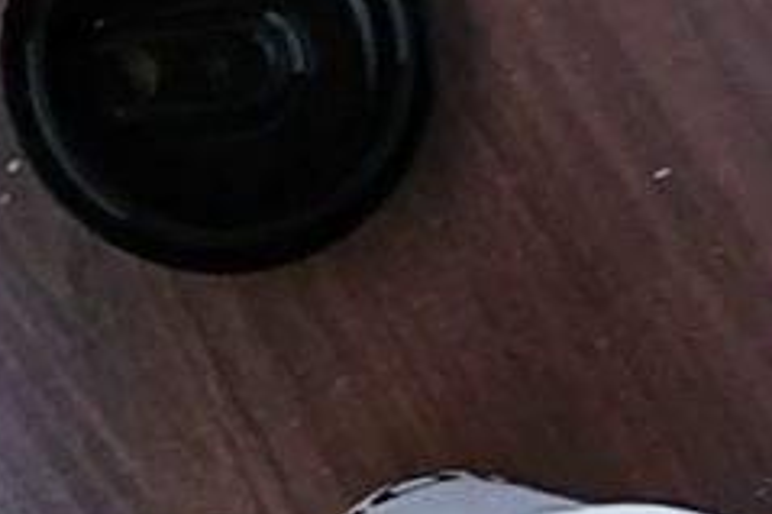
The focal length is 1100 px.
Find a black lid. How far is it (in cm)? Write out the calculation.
Location: (214, 30)
Edge pixels: (4, 58), (424, 58)
Span in the image = 424 − 4 = 420 px
Physical span ≈ 8.6 cm
Depth = focal length × physical span ÷ span in the image = 1100 × 8.6 ÷ 420 = 22.5 cm
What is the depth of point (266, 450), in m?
0.240
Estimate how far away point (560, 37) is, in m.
0.247
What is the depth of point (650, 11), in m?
0.250
